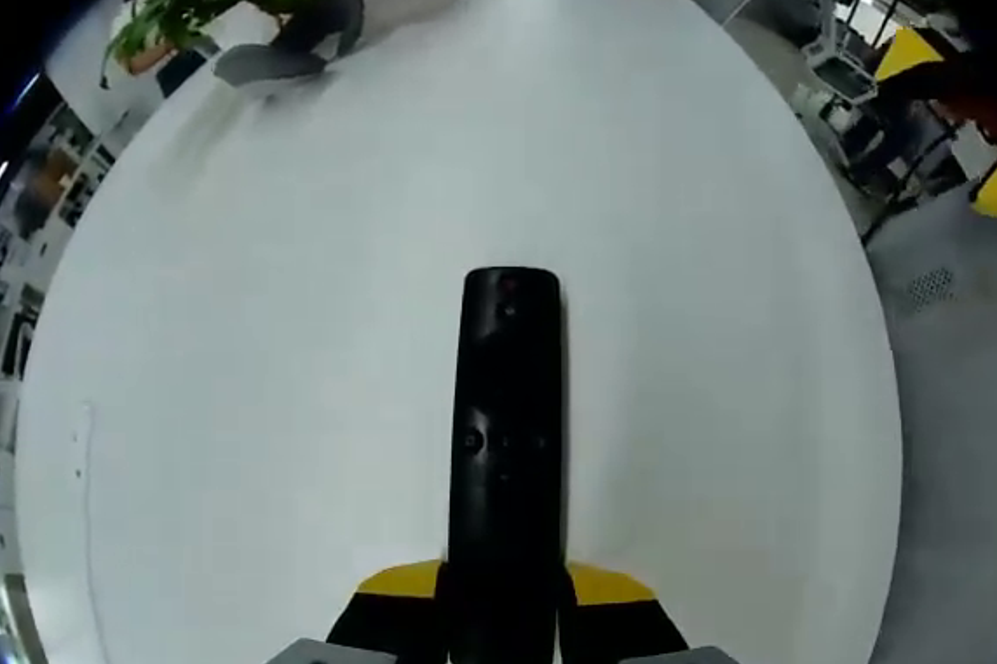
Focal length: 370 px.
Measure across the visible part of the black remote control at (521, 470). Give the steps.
Actual size ≈ 3.6 cm
Edges: (452, 470), (562, 470)
Size in pixels = 562 − 452 = 110 px
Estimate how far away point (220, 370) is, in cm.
15.2
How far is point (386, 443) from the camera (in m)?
0.139
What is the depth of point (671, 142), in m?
0.178
